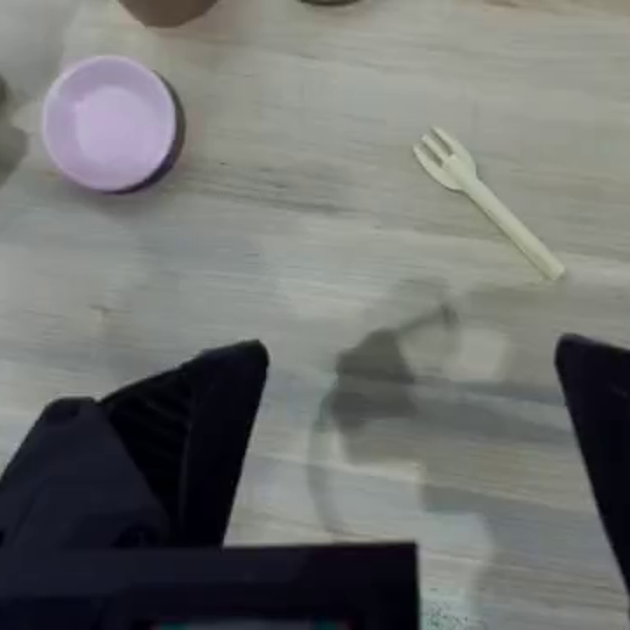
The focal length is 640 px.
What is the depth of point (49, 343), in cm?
38.1
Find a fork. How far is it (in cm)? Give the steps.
Position in the image: (487, 200)
Endpoints: (421, 136), (561, 276)
Size in pixels = √((561 - 421)² + (276 - 136)²) = 198 px
Actual size ≈ 11.3 cm
Depth = focal length · actual size / size in pixels = 640 · 11.3 / 198 = 36.5 cm
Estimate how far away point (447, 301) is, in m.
0.371
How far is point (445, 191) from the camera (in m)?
0.371
